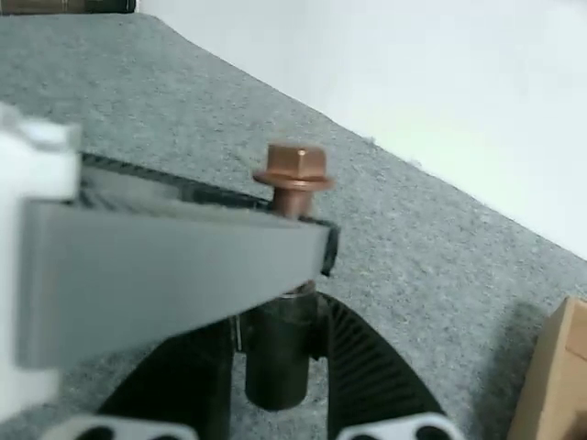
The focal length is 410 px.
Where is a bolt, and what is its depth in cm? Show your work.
Position in the image: (296, 167)
Edge pixels: (275, 211), (310, 147)
Size in the image = √((310 - 275)² + (211 - 147)²) = 73 px
Physical size ≈ 1.7 cm
Distance = focal length × physical size / size in the image = 410 × 1.7 / 73 = 9.5 cm
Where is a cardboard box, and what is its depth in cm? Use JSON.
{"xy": [551, 412], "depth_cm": 20.4}
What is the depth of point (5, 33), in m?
0.500
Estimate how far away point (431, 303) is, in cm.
30.6
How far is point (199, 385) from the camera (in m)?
0.085
